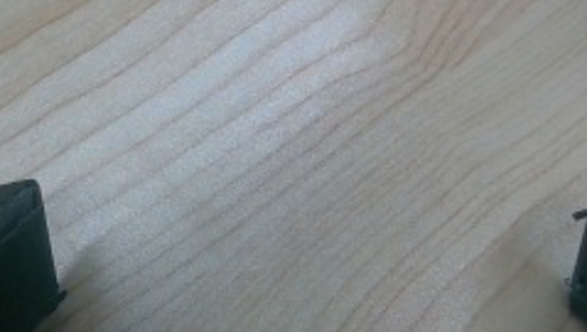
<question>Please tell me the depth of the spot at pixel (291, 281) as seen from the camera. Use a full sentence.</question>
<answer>The camera sees the spot at pixel (291, 281) at a depth of 9.6 centimetres.</answer>
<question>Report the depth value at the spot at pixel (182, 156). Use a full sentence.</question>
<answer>The distance between the camera and the spot at pixel (182, 156) comes out to 10.7 centimetres.</answer>
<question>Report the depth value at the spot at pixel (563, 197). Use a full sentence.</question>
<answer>The z-distance from the camera to the spot at pixel (563, 197) is 10.6 centimetres.</answer>
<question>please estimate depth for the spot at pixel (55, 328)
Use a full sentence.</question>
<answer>The camera is separated from the spot at pixel (55, 328) by 9.0 centimetres.</answer>
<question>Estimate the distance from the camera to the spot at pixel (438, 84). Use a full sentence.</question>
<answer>Relative to the camera, the spot at pixel (438, 84) sits at a depth of 11.6 centimetres.</answer>
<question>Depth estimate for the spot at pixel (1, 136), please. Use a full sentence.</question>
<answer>The image puts the spot at pixel (1, 136) at a depth of 10.7 centimetres.</answer>
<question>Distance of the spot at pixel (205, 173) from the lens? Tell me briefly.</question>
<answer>The spot at pixel (205, 173) sits 10.5 centimetres from the camera.</answer>
